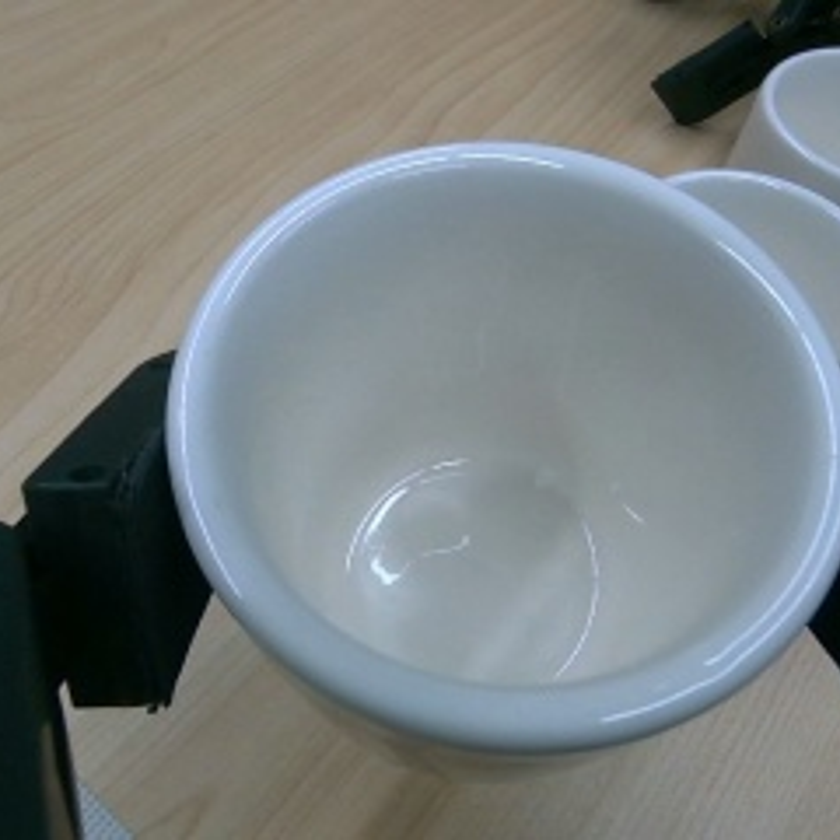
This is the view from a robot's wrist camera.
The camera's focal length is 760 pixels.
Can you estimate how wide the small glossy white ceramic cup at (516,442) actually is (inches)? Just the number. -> 3
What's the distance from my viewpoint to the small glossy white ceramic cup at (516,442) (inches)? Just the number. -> 5
